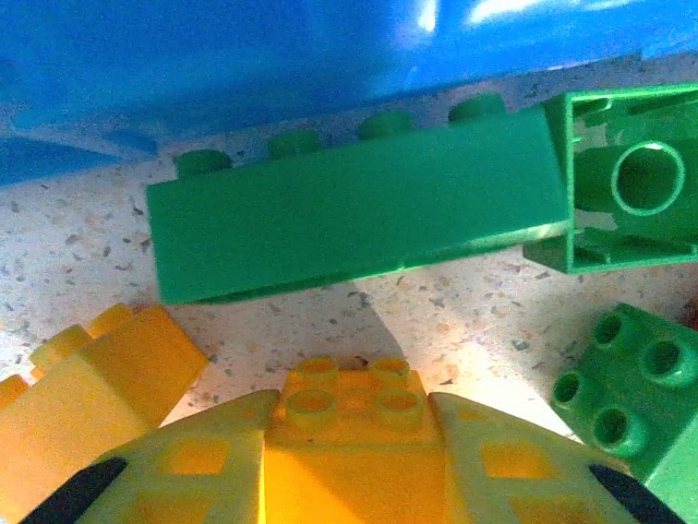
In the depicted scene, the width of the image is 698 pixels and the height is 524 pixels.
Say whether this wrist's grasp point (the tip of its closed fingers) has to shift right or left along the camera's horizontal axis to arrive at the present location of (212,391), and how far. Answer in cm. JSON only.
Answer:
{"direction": "left", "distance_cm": 3.5}

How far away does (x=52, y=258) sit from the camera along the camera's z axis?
9.7 cm

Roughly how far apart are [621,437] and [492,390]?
3.0cm

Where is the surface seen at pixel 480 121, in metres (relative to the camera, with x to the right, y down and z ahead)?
(0.020, -0.021, 0.064)

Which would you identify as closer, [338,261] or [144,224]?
[338,261]

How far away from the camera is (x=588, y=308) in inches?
3.99

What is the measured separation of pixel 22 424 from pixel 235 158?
6.3cm

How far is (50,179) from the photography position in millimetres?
94

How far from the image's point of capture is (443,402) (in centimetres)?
8.3

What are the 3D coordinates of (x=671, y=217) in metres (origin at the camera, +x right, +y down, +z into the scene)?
(0.063, -0.008, 0.082)

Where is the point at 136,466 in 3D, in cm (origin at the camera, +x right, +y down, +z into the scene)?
(-3.1, 3.0, 6.1)

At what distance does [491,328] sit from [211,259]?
0.226 feet

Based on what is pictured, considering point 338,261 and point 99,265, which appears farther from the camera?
point 99,265

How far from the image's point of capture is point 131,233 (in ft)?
0.316

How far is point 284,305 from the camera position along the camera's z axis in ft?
0.327

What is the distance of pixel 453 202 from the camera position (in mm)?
63

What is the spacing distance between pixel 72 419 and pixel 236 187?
0.158ft

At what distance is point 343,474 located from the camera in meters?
0.068

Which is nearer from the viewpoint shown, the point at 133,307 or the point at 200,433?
the point at 200,433

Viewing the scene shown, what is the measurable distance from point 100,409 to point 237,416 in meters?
0.023

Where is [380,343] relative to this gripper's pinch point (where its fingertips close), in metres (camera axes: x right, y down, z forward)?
(0.006, -0.015, 0.009)

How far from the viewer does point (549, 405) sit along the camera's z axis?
10.5 centimetres

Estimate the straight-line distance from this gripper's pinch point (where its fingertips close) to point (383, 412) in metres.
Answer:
0.024

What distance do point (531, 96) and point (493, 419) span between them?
68 mm
